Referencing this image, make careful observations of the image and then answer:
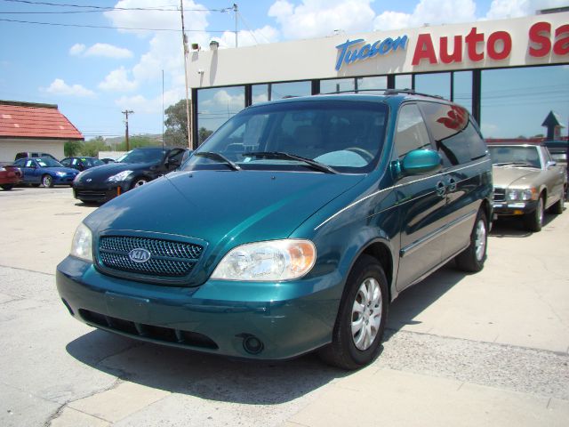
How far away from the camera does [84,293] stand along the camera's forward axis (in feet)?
11.2

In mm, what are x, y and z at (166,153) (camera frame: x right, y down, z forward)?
(-3054, -1556, 14047)

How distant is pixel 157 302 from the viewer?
307cm

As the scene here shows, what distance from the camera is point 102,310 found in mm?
3328

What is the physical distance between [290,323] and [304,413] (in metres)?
0.52

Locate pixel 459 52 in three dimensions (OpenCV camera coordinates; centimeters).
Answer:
(496, -456, 1540)

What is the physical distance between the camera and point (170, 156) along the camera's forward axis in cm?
664

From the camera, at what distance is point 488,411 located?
2982 millimetres

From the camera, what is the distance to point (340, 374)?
3.49m

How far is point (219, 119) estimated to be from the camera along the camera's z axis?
66.9ft

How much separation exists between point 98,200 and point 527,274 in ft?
33.1

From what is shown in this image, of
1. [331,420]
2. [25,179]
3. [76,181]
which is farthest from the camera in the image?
[25,179]

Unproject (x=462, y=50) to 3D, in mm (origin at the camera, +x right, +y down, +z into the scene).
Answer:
(5050, -4622, 15352)

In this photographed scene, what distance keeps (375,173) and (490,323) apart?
1732 mm

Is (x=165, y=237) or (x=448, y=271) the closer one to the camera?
(x=165, y=237)

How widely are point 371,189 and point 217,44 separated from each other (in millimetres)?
18115

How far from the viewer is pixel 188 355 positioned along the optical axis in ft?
12.6

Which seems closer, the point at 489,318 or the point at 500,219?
the point at 489,318

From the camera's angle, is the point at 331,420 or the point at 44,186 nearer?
the point at 331,420

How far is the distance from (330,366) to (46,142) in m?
40.9

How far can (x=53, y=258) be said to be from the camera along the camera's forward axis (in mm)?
7250

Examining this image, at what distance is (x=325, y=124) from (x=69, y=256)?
2169 mm

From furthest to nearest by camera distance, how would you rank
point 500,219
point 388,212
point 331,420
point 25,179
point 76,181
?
1. point 25,179
2. point 76,181
3. point 500,219
4. point 388,212
5. point 331,420
